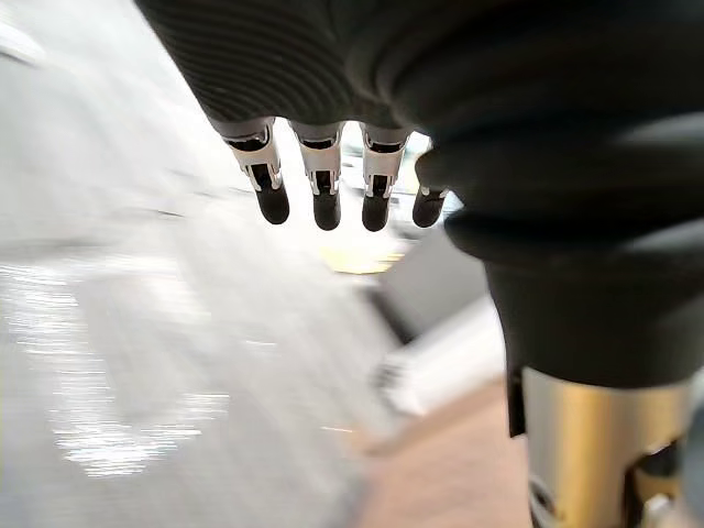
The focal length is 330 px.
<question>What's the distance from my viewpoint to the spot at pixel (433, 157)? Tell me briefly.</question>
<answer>0.063 meters, roughly.</answer>
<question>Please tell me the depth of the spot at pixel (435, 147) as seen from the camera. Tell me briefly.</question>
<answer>The depth is 0.064 meters.</answer>
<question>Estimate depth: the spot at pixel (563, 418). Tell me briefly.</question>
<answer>It's roughly 0.057 meters from the lens.</answer>
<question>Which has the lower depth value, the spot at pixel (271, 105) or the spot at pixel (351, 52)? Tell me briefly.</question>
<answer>The spot at pixel (351, 52) is in front.</answer>
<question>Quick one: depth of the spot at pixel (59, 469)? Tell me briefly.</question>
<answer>Maybe 0.472 meters.</answer>
